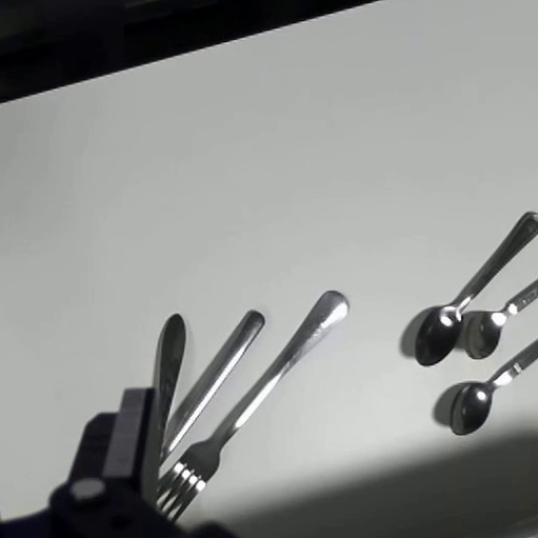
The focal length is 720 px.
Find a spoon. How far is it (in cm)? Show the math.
Pixel: (438, 334)
Endpoints: (418, 360), (528, 212)
Apparent size = √((528 - 418)² + (360 - 212)²) = 184 px
Physical size ≈ 13.3 cm
Depth = focal length × physical size / apparent size = 720 × 13.3 / 184 = 52.0 cm
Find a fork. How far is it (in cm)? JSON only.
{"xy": [195, 469], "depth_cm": 49.4}
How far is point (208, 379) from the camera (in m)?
0.49
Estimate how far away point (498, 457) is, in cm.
51.9
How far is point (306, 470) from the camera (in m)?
0.51
